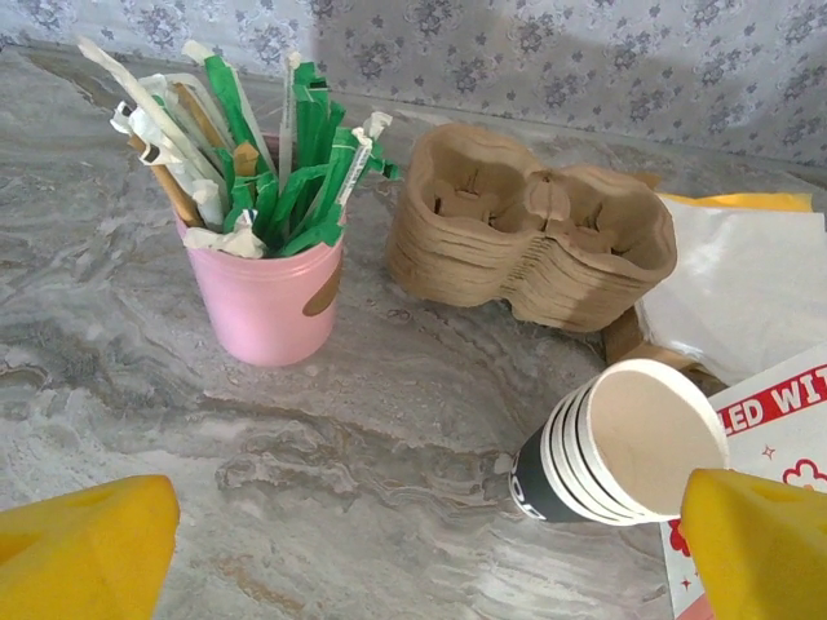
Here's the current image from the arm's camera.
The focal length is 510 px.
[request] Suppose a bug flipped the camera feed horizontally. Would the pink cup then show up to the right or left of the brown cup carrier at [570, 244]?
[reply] right
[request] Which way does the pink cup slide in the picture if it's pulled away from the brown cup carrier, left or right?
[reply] left
